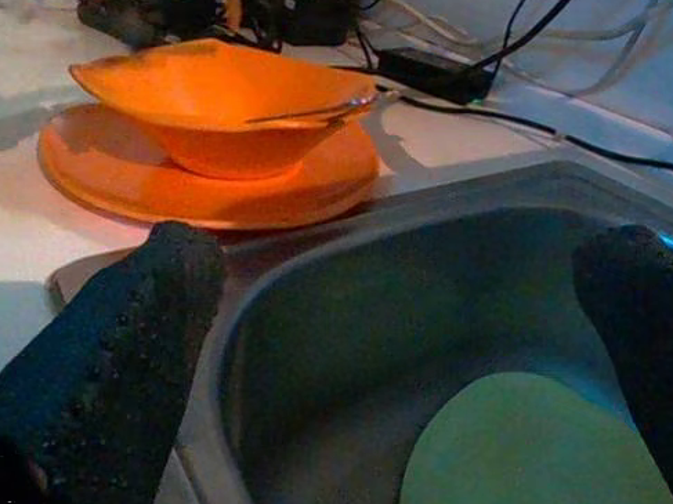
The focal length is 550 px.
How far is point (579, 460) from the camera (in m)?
0.382
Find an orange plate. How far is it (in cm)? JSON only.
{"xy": [98, 156], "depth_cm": 35.9}
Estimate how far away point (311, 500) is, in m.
0.341
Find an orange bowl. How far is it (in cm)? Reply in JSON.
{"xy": [221, 105], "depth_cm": 43.1}
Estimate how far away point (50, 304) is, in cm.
25.5
